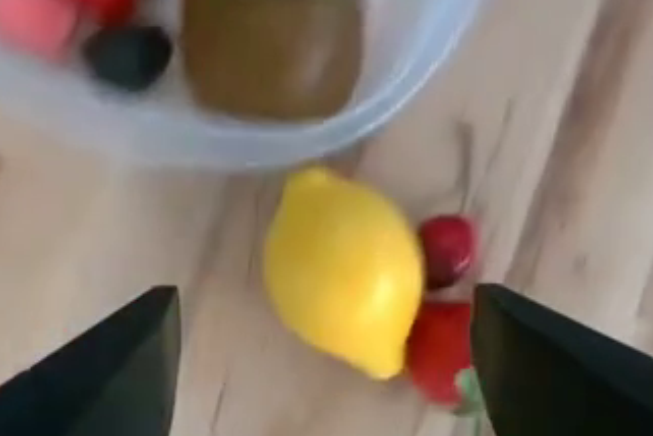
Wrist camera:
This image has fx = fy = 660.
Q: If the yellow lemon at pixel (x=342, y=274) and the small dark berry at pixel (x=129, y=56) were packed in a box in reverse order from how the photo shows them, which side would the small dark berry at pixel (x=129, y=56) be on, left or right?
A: right
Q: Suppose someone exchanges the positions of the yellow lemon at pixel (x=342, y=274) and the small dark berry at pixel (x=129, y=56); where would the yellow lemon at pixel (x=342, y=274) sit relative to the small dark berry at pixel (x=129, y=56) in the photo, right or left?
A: left
